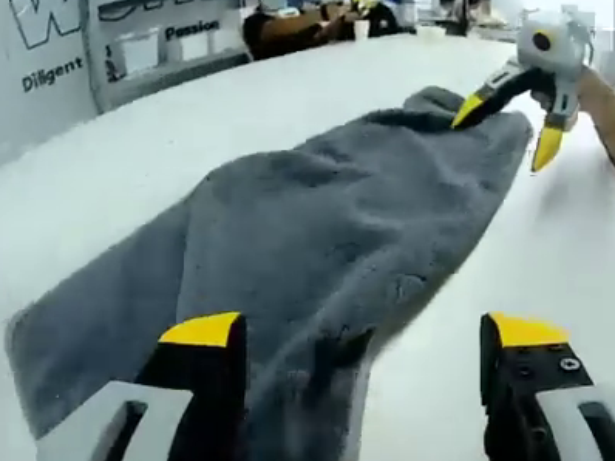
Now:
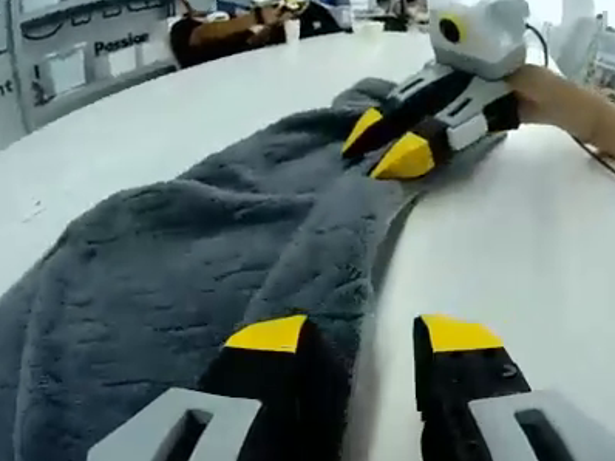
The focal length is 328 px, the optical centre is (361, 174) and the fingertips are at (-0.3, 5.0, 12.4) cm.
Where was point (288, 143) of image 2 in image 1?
[380, 132]
